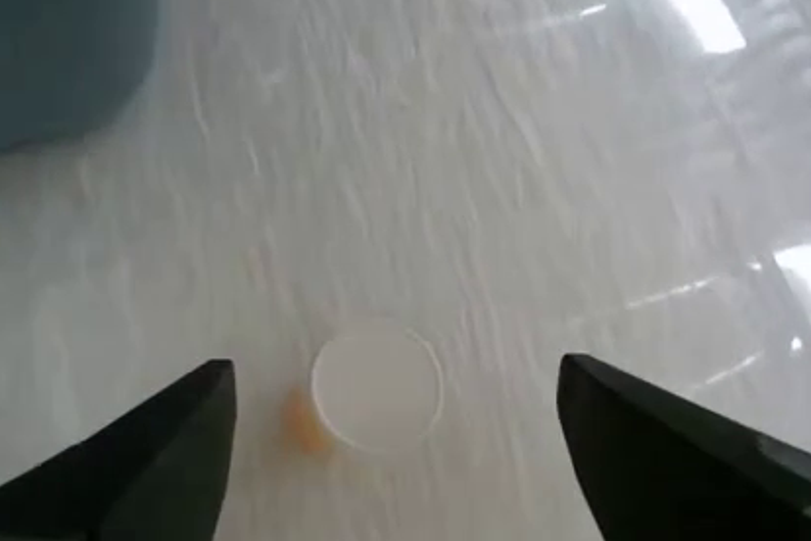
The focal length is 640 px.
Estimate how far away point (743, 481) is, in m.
0.066
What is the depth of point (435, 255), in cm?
19.6
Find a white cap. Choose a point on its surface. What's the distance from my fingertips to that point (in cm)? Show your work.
Where the fingertips would meet: at (412, 393), depth ≈ 10.9 cm
White cap: at (375, 389), depth ≈ 11.7 cm
Ahead = object depth − fingertip depth = 11.7 − 10.9 = 0.8 cm
Right of the fingertips ≈ -0.6 cm
Down from the fingertips ≈ 0.1 cm
Distance = √(ahead² + right² + down²) = √(0.8² + (-0.6)² + 0.1²) = 1.0 cm
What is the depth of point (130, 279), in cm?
17.7
